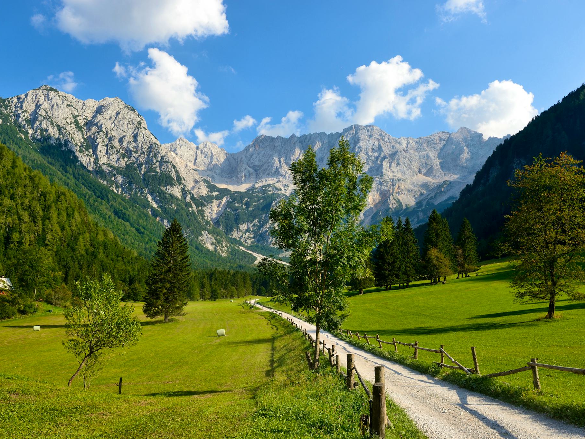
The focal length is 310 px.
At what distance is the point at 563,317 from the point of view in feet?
124

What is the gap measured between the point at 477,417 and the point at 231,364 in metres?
32.7

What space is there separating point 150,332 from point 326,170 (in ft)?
214

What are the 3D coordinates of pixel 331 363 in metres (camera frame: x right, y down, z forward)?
(3.13, 11.46, 24.40)

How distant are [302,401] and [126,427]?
8437 millimetres

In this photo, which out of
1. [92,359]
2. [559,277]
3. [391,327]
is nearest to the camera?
[92,359]

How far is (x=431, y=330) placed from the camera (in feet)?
138

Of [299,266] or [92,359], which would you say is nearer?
[299,266]

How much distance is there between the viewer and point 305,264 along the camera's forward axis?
2289cm

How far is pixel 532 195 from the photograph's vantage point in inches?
1655

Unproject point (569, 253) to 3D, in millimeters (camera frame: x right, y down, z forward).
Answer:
(35735, 4439, 39287)

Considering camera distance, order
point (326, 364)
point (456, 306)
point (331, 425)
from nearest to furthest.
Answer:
1. point (331, 425)
2. point (326, 364)
3. point (456, 306)

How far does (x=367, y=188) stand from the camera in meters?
23.5

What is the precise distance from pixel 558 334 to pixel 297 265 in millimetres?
28136

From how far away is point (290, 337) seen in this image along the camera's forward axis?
171 ft

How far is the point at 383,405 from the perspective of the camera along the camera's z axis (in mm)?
10184

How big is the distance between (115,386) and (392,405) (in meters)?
30.7

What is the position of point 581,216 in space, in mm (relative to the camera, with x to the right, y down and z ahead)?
(36759, -287, 38782)

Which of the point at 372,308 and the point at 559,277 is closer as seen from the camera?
the point at 559,277

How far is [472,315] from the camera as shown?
50.1 metres

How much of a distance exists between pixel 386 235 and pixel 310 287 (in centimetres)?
678

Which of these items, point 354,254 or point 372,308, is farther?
point 372,308

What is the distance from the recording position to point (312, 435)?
1141cm
